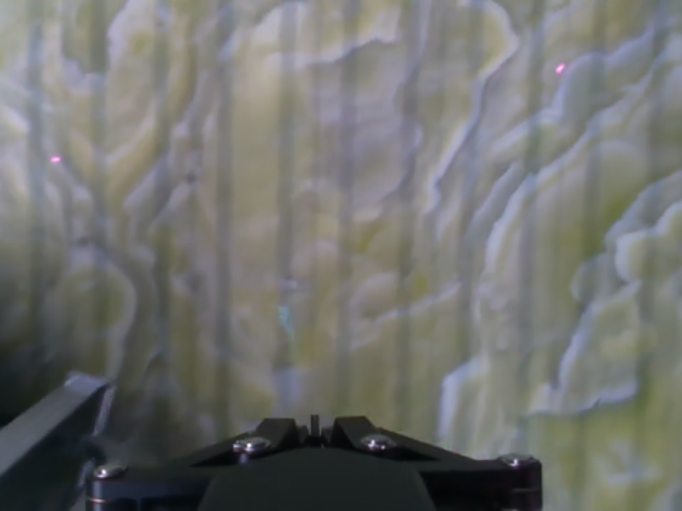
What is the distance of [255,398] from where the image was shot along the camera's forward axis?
16.84 inches

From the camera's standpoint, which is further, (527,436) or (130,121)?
(527,436)

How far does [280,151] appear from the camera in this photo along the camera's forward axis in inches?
16.36

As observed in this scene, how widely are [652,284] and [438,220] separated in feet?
0.488

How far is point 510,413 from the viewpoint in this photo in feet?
1.428

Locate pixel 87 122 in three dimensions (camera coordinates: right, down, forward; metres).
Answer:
(-0.163, -0.085, 0.409)

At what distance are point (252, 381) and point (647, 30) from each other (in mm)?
344

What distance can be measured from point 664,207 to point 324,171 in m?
0.225

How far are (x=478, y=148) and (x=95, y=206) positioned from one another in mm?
251

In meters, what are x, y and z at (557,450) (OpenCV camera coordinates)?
(0.146, 0.132, 0.438)

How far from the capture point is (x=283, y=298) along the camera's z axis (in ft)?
1.389

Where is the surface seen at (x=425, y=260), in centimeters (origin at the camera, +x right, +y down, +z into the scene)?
(5.6, 0.3, 42.5)

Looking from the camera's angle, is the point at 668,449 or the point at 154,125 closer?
the point at 154,125

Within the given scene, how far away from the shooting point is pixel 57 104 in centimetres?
40.7

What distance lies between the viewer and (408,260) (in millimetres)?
424

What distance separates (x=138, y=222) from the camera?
41.5 centimetres

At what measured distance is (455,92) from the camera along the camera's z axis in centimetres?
41.7

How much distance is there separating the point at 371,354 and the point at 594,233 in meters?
0.167

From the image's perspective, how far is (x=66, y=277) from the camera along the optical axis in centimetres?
41.6

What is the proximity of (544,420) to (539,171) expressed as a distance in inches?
6.58
